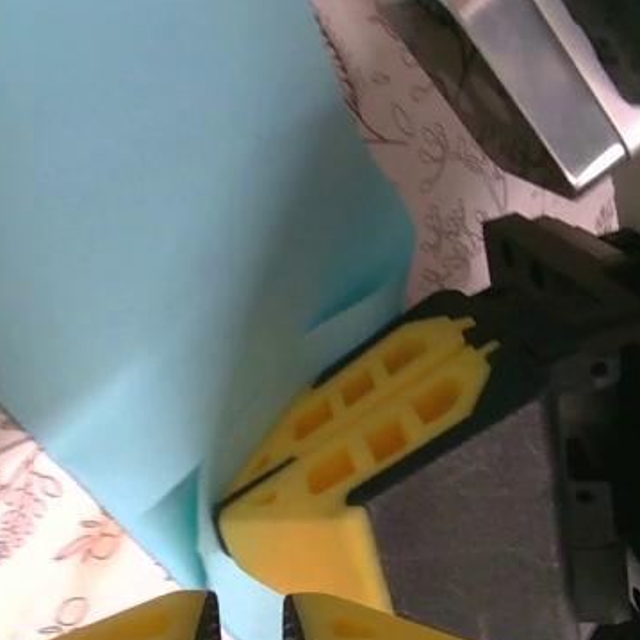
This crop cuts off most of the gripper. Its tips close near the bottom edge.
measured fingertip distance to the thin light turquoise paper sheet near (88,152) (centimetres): 7.6
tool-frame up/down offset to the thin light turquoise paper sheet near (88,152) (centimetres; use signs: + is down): -5.4
